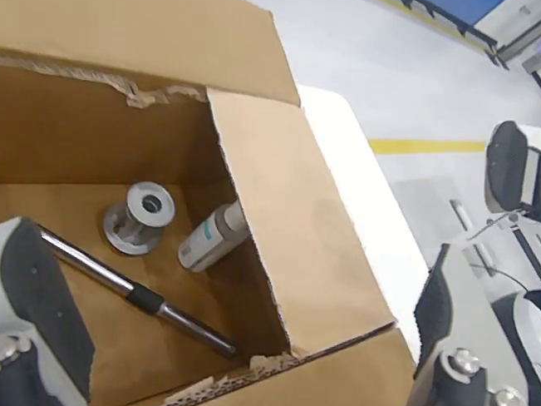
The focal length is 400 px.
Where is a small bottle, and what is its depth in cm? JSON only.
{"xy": [207, 238], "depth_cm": 38.7}
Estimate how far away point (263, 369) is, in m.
0.26
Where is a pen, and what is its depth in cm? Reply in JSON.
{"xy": [164, 308], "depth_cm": 38.6}
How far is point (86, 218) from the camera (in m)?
0.39
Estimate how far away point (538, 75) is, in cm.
511.6
